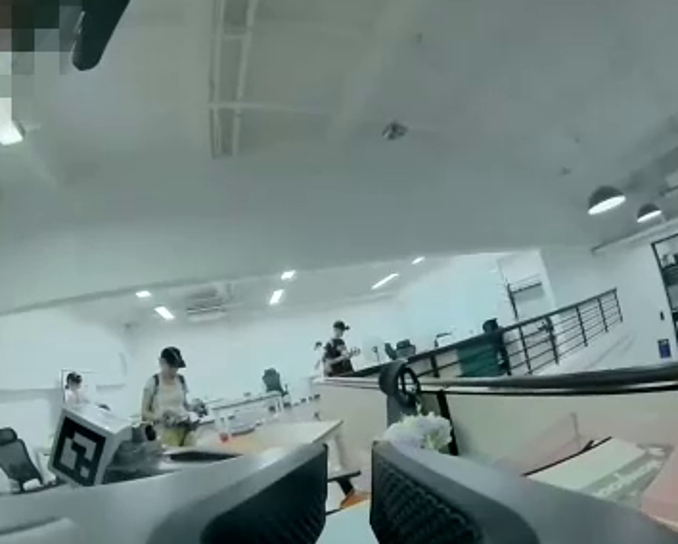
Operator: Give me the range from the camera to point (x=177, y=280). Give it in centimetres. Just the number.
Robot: 236.5
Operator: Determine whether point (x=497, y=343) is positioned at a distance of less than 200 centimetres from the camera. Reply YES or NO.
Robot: NO
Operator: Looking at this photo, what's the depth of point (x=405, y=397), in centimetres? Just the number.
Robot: 100.3
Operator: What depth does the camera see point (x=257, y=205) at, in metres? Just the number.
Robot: 2.753
